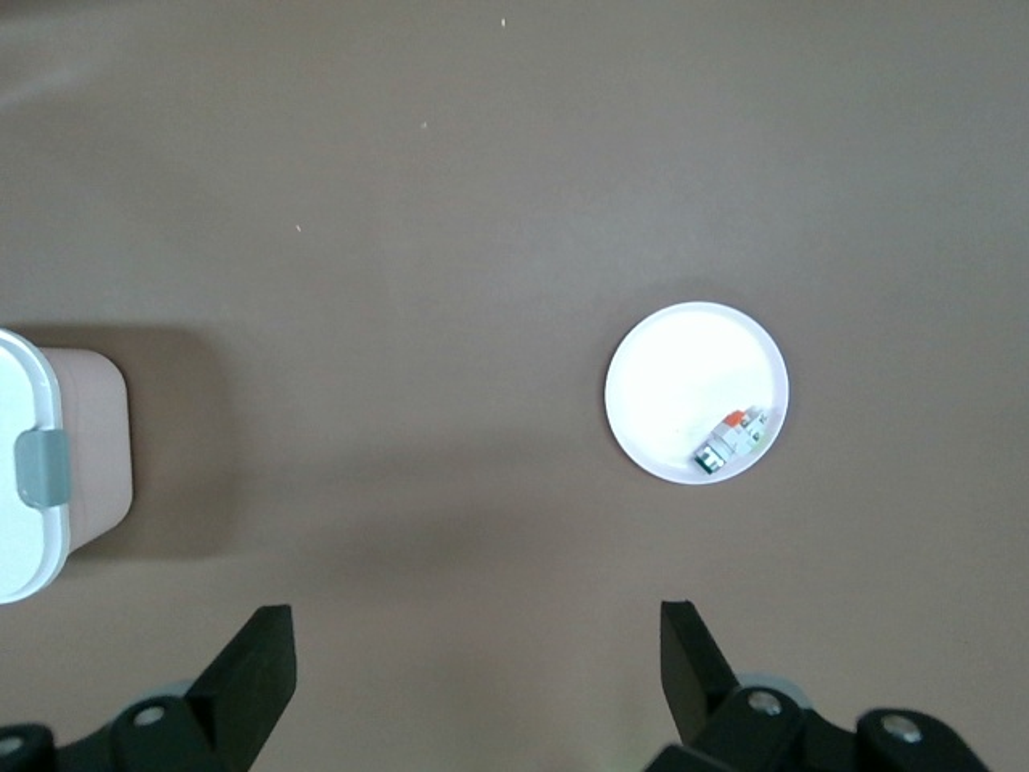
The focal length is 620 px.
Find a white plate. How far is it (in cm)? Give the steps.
Pixel: (695, 362)
Edge pixels: (605, 393), (788, 393)
Apparent size = 788 - 605 = 183 px
Physical size ≈ 18.5 cm
Depth = focal length · physical size / apparent size = 620 · 18.5 / 183 = 62.7 cm
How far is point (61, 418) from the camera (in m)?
0.53
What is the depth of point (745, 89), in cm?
62.0
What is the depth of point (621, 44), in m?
0.62
